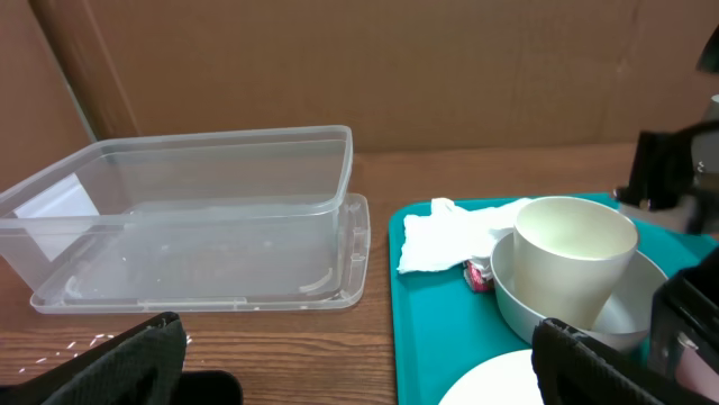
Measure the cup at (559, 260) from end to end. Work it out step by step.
Physical span ≈ 8.9 cm
Edge pixels: (533, 308), (594, 201)
Span in the image = √((594 − 533)² + (308 − 201)²) = 123 px
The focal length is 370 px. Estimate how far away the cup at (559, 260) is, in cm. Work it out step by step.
Depth = focal length × physical span ÷ span in the image = 370 × 8.9 ÷ 123 = 26.8 cm
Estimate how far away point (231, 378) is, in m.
0.22
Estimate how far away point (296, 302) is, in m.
0.33
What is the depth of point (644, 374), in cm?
6.4
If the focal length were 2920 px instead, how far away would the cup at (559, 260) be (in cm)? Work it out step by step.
Depth = focal length × physical span ÷ span in the image = 2920 × 8.9 ÷ 123 = 211.3 cm
